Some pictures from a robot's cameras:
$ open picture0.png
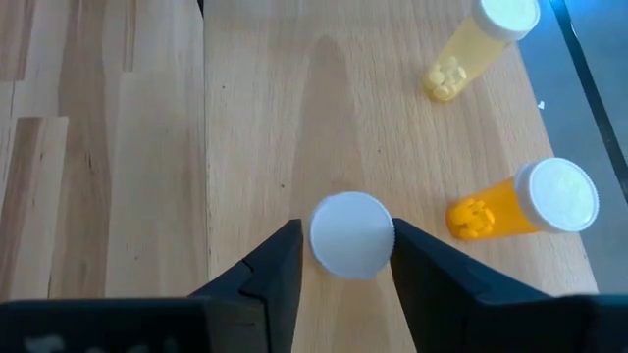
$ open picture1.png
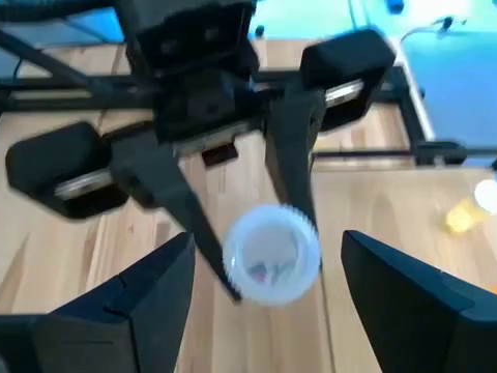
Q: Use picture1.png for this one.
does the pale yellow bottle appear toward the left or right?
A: right
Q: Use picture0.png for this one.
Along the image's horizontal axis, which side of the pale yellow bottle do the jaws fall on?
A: left
